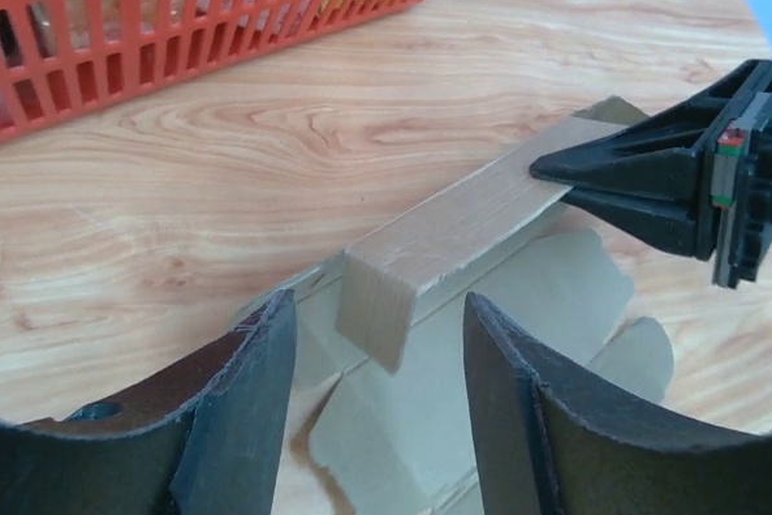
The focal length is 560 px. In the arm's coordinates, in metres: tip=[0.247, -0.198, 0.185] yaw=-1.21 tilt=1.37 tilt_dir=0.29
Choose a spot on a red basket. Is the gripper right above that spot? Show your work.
Red basket: at (3, 7)
Going straight down, the gripper lands at: (264, 411)
Offset right in the image ≈ -0.134 m
Offset up in the image ≈ 0.121 m
Image right, in the arm's axes = (cos(yaw), sin(yaw)) = (cos(-1.21), sin(-1.21)) = (0.353, -0.936)
Image up, in the arm's axes = (-sin(yaw), cos(yaw)) = (0.936, 0.353)
Move = offset right × image right + offset up × image up = -0.134 × (0.353, -0.936) + 0.121 × (0.936, 0.353) = (0.066, 0.168) m
Goal = tip + move = (0.247, -0.198) + (0.066, 0.168) = (0.313, -0.030) m
Length of the move = √(0.066² + 0.168²) = 0.180 m
Lined up (within 0.02 m)? 0.180 ≥ 0.02, so no
